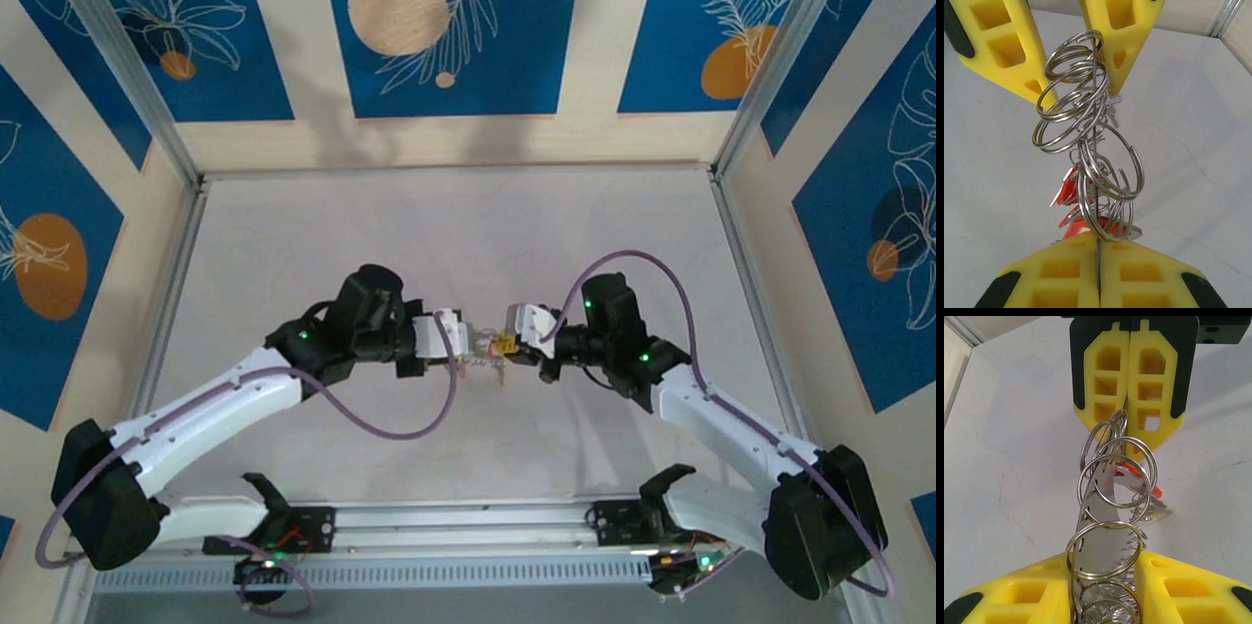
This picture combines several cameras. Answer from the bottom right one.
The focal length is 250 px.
How much distance separates the camera from the spot at pixel x=947, y=388? Answer in a sentence.
The spot at pixel x=947, y=388 appears at a camera distance of 64.3 cm.
The spot at pixel x=1191, y=404 or the spot at pixel x=1105, y=431: which one is farther away from the camera? Answer in a sentence.
Given the spot at pixel x=1191, y=404 and the spot at pixel x=1105, y=431, the farther one from the lens is the spot at pixel x=1191, y=404.
Measure the spot at pixel x=1180, y=584 to the spot at pixel x=1018, y=530, straight line. Answer in a sentence.
Between the spot at pixel x=1180, y=584 and the spot at pixel x=1018, y=530, the distance is 34.1 cm.
Which is closest to the camera between the spot at pixel x=1018, y=530 and the spot at pixel x=1180, y=584? Answer in a sentence.
Depth-wise, of the spot at pixel x=1018, y=530 and the spot at pixel x=1180, y=584, the nearer is the spot at pixel x=1180, y=584.
please estimate depth for the spot at pixel x=1012, y=425
Answer in a sentence.
The spot at pixel x=1012, y=425 has a depth from the camera of 47.9 cm.
I'm wondering how far the spot at pixel x=1191, y=404 is from the spot at pixel x=1012, y=425. Answer in a sentence.
The direct distance between the spot at pixel x=1012, y=425 and the spot at pixel x=1191, y=404 works out to 32.2 cm.
Compute the depth of the spot at pixel x=1160, y=410 in camera coordinates. Answer in a sentence.
From where the picture was taken, the spot at pixel x=1160, y=410 is about 10.8 cm away.
